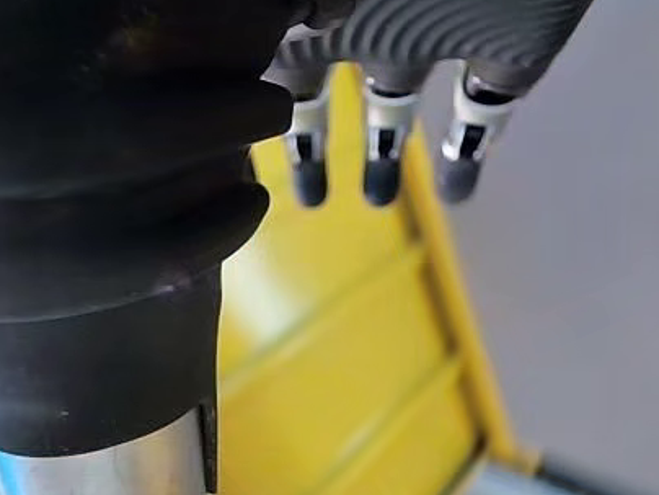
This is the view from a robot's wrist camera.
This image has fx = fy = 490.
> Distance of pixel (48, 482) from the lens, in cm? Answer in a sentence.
The distance between the lens and pixel (48, 482) is 7.4 cm.
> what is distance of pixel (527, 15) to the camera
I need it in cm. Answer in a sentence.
The range from the camera to pixel (527, 15) is 9.8 cm.
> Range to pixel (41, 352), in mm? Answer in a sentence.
The depth of pixel (41, 352) is 65 mm.
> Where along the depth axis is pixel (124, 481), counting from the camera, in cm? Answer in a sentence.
Pixel (124, 481) sits 7.6 cm from the camera.
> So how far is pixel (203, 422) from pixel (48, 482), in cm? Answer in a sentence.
In the real scene, pixel (203, 422) and pixel (48, 482) are separated by 2.4 cm, point to point.
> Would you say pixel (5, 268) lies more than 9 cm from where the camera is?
no
